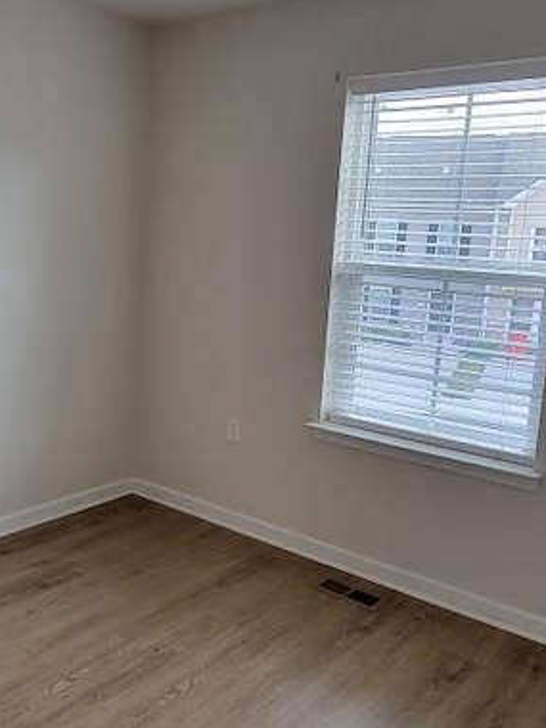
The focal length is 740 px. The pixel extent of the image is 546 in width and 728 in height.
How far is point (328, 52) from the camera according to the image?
3.28 meters

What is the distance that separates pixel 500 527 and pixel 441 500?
240mm

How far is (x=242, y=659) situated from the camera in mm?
2655

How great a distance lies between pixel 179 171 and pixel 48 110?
0.75m

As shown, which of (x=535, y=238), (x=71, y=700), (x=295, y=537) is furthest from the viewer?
(x=295, y=537)

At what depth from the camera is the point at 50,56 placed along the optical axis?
3281 millimetres

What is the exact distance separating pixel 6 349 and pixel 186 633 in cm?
151

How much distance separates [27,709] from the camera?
223 cm

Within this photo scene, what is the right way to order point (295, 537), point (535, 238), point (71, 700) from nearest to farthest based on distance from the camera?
point (71, 700) < point (535, 238) < point (295, 537)

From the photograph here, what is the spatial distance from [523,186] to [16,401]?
2.35 m

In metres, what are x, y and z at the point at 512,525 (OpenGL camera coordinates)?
(0.89, -0.62, -3.03)

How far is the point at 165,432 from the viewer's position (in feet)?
13.3

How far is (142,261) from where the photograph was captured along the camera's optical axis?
3998 mm

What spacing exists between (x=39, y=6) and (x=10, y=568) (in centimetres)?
249

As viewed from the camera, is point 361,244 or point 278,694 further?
point 361,244

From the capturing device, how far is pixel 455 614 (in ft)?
10.3

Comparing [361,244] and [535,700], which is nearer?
[535,700]

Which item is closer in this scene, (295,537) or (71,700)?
(71,700)

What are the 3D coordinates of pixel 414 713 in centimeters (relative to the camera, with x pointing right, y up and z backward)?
(43, -111, -248)

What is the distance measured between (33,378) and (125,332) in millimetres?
655

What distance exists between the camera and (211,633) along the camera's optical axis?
281 cm

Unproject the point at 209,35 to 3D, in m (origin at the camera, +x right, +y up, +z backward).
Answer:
(-0.32, 1.61, -3.61)

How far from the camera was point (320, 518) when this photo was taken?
352cm
